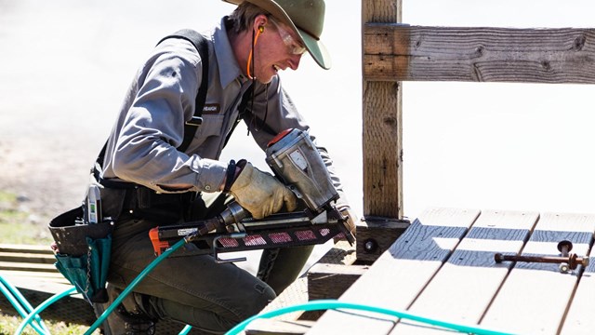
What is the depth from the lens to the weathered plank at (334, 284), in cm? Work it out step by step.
Edge pixels: (307, 271), (365, 271)
Actual span across the line of sight ≈ 20.4 cm
Span in pixels = 365 - 307 = 58 px
Focal length ≈ 1010 px
Depth = focal length × actual span / span in pixels = 1010 × 20.4 / 58 = 355.2 cm
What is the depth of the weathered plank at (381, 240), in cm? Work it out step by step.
Edge pixels: (356, 225), (409, 225)
Actual span across the line of sight ≈ 21.3 cm
Span in pixels = 409 - 356 = 53 px
Depth = focal length × actual span / span in pixels = 1010 × 21.3 / 53 = 405.9 cm
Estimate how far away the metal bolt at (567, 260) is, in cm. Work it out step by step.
Edge pixels: (494, 261), (588, 262)
Actual span across the line of sight ≈ 29.0 cm
Span in pixels = √((588 - 494)² + (262 - 261)²) = 94 px
Depth = focal length × actual span / span in pixels = 1010 × 29.0 / 94 = 311.6 cm
